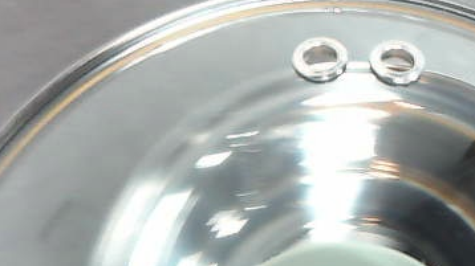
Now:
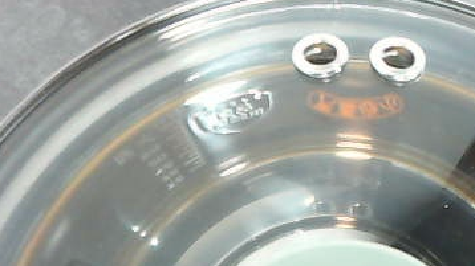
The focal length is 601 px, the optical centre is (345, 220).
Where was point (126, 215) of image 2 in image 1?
[254, 181]
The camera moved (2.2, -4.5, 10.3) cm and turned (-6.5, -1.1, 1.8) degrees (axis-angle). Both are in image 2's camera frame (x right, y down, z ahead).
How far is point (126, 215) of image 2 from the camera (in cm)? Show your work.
Same point in image 1: (254, 181)
Lens distortion: small
Without the rotation = (254, 181) rotated by (6.5, 1.1, -1.8) degrees = (262, 115)
Disparity in x = 262 - 126 = 136 px
Pixels from centre = 262 - 345 = -83 px
Depth = (focal length × move right - pixels from centre × move ahead) / disparity = (601 × 2.2 - (-83) × 10.3) / 136 = (1322.2 - (-854.9)) / 136 = 2177.1 / 136 = 16.0 cm
